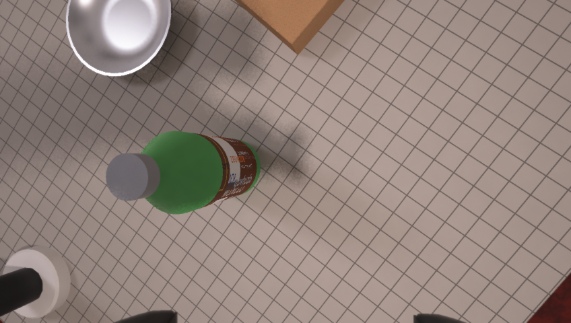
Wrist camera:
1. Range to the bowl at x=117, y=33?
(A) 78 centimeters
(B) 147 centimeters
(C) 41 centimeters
C
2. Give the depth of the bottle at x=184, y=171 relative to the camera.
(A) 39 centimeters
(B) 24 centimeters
B
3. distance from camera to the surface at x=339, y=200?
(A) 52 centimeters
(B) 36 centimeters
B
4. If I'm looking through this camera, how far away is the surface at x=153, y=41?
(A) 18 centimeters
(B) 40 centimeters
B
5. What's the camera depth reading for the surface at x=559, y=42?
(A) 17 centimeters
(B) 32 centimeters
B
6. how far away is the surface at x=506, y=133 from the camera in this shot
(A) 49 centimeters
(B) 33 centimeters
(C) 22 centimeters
B
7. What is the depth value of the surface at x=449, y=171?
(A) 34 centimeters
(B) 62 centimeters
A
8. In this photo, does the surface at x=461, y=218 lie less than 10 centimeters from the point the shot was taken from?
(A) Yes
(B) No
B
